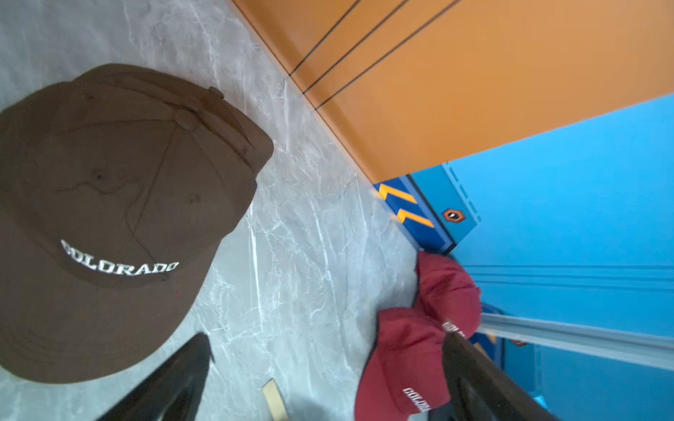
Tell me the distance from the viewpoint to the surface at (584, 142). In centimeters, please. Use a full sentence.
The range from the camera to the surface at (584, 142) is 34.6 cm.

Estimate how far from the lens the surface at (102, 215) is. In centimeters, please. Use a full sentence.
The camera is separated from the surface at (102, 215) by 16.5 cm.

Straight-line distance, the surface at (105, 219) to the surface at (257, 29), in centimeters? Use a full sentence.
Measured point to point, the surface at (105, 219) and the surface at (257, 29) are 37.4 cm apart.

depth from camera for the surface at (410, 43)
In centimeters, please. Use a full sentence.
The camera sees the surface at (410, 43) at a depth of 33.4 cm.

what's the real distance the surface at (362, 307) to the surface at (584, 142)
In centimeters, please. Use a full sentence.
A string stretched from the surface at (362, 307) to the surface at (584, 142) would measure 40.9 cm.

If you measured from the camera, would the surface at (362, 307) or the surface at (105, 219) be closer? Use a full sentence.
Of the surface at (105, 219) and the surface at (362, 307), the one nearer the lens is the surface at (105, 219).

What is the distance between the camera and the surface at (257, 29), in centimeters? Use a full sentence.
In this image, the depth of the surface at (257, 29) is roughly 40.1 cm.

distance the surface at (102, 215) and the surface at (324, 191)
In centimeters, please. Use a full sentence.
From the surface at (102, 215) to the surface at (324, 191) it is 31.0 cm.

